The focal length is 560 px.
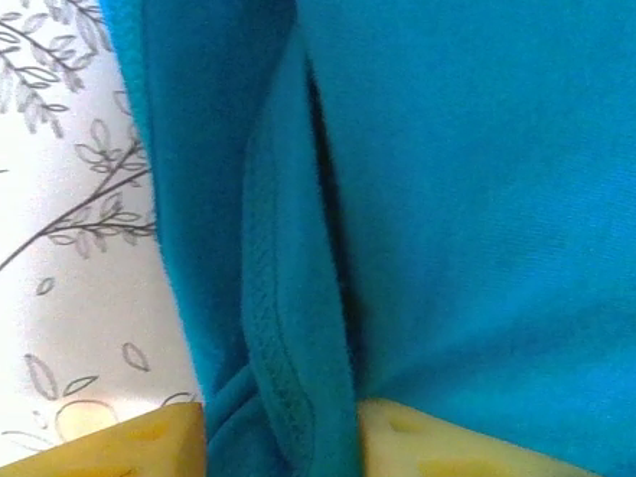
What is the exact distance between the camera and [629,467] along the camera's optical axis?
113mm

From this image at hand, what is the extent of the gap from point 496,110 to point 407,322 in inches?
1.58

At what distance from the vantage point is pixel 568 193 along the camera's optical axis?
0.103 m

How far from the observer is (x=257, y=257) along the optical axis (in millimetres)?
94

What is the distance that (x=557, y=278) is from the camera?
104 millimetres

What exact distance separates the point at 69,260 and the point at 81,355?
1.9 centimetres

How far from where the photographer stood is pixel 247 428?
9.9 centimetres

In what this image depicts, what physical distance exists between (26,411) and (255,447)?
0.160 feet

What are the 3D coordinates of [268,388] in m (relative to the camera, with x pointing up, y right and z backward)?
(-0.024, -0.008, -0.091)

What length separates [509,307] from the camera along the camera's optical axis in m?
0.104

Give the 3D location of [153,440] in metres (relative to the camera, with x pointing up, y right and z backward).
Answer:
(-0.028, -0.023, -0.077)

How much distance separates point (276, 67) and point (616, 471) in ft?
0.327

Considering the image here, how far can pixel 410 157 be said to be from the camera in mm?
99

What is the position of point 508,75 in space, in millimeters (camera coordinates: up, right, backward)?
(28, 33, -99)

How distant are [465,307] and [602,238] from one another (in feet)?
0.090

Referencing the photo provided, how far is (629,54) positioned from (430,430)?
0.072m

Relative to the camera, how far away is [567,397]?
10.8 centimetres

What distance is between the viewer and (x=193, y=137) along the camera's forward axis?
95 millimetres
